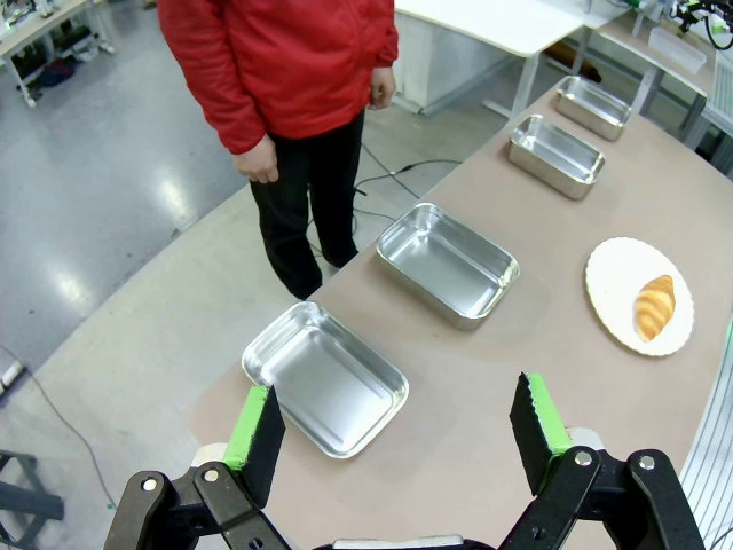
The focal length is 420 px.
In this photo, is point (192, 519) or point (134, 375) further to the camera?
point (134, 375)

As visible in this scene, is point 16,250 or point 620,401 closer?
point 620,401

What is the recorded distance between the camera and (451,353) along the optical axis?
545mm

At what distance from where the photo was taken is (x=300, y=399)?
507 mm

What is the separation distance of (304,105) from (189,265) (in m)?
1.18

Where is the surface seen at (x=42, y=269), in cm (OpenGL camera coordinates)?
(-167.4, 5.9, -168.8)

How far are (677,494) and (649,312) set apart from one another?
589 mm

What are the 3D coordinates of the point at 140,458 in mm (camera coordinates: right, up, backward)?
(-825, -647, -1264)

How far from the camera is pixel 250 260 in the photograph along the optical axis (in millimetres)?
1710

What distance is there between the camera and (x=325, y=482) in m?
0.45

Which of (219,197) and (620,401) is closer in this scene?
(620,401)

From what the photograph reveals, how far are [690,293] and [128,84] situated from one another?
3.48 meters

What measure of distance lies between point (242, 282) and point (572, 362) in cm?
138.5

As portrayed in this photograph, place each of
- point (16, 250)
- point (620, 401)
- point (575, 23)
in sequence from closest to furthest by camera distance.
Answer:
point (620, 401)
point (575, 23)
point (16, 250)

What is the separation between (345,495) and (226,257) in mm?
1448

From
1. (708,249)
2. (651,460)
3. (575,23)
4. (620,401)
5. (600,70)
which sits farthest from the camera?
(600,70)

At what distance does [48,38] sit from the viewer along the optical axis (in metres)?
2.66

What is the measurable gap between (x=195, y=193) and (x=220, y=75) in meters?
1.43

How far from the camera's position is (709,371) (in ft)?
1.68

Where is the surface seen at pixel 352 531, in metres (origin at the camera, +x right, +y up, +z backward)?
(-0.017, -0.289, -0.423)

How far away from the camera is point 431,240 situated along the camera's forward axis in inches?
24.95

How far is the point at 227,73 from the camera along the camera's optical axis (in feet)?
2.11

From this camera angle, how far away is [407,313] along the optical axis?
0.57m
